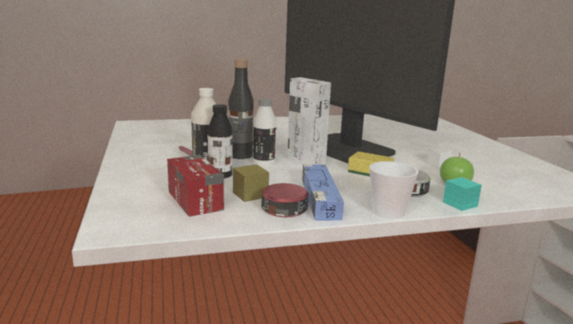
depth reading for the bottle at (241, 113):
1.08 meters
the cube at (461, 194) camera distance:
0.86 meters
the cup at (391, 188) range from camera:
0.80 meters
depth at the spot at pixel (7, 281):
2.15 meters
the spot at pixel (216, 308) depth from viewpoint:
2.01 meters
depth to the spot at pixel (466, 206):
0.87 meters
